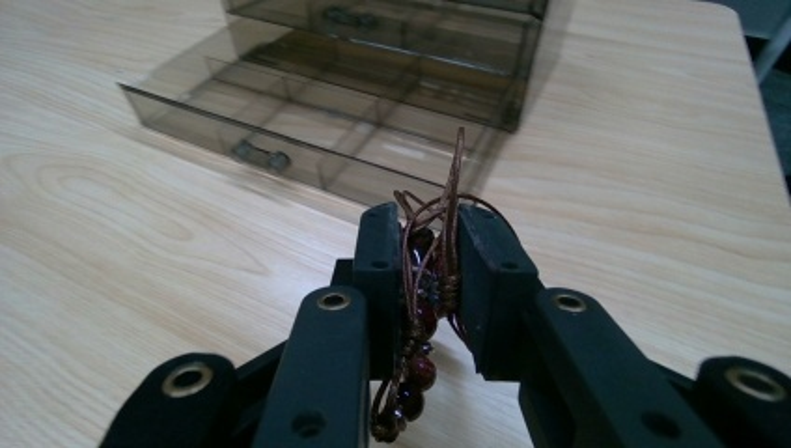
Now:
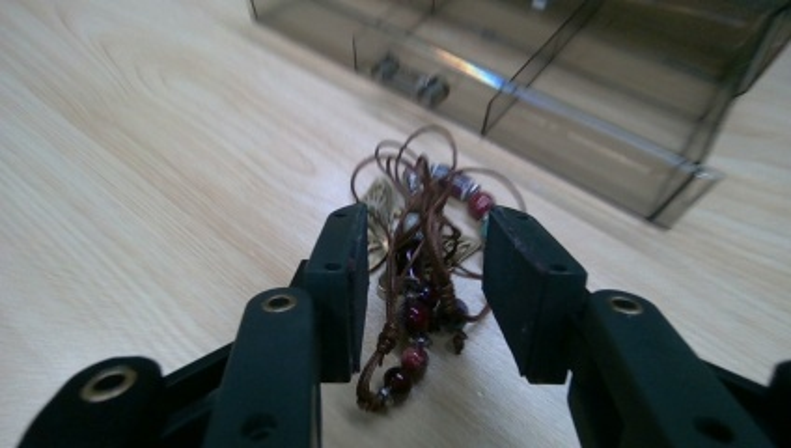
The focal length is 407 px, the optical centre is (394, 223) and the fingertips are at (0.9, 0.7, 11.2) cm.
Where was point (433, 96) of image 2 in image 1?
[278, 165]
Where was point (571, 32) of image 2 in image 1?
[392, 103]
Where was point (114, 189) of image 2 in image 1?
[16, 277]
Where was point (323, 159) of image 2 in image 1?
[198, 226]
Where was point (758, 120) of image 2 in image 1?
[526, 148]
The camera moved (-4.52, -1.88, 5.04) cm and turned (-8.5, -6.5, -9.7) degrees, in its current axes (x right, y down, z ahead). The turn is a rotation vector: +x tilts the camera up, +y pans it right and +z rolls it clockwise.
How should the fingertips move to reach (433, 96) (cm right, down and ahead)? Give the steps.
Match in image 1: (278, 165)
Lens distortion: small
Without the rotation = (278, 165) rotated by (8.5, 6.5, 9.7) degrees = (340, 89)
Parallax in x = 340 - 433 = -93 px
Pixels from centre = 340 - 394 = -54 px
Depth = (focal length × move right - pixels from centre × move ahead) / parallax = (407 × (-4.52) - (-54) × 5.04) / (-93) = (-1839.64 - (-272.16)) / (-93) = -1567.48 / (-93) = 16.9 cm
Right of the camera = (x - centre x) × depth / focal length = (433 - 394) × 16.9 / 407 = 1.6 cm
Down from the camera = (y - centre y) × depth / focal length = (96 - 223) × 16.9 / 407 = -5.3 cm
From the fingertips = (right, down, depth) - fingertips = (1.6, -5.3, 16.9) - (0.9, 0.7, 11.2) = (0.7, -6.0, 5.7) cm
Is that point where the fingertips would close? no
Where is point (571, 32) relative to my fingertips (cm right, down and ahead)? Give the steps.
Match in image 1: (392, 103)
Lens distortion: small
Without the rotation = (392, 103) rotated by (8.5, 6.5, 9.7) degrees = (466, 38)
Parallax in x = 466 - 571 = -105 px
Pixels from centre = 466 - 394 = 72 px
Depth = (focal length × move right - pixels from centre × move ahead) / parallax = (407 × (-4.52) - 72 × 5.04) / (-105) = (-1839.64 - 362.88) / (-105) = -2202.52 / (-105) = 21.0 cm
Right of the camera ≈ 9.2 cm
Down from the camera ≈ -10.0 cm
From the fingertips = (right, down, depth) - fingertips = (9.2, -10.0, 21.0) - (0.9, 0.7, 11.2) = (8.3, -10.7, 9.8) cm
Is that point where the fingertips would close? no
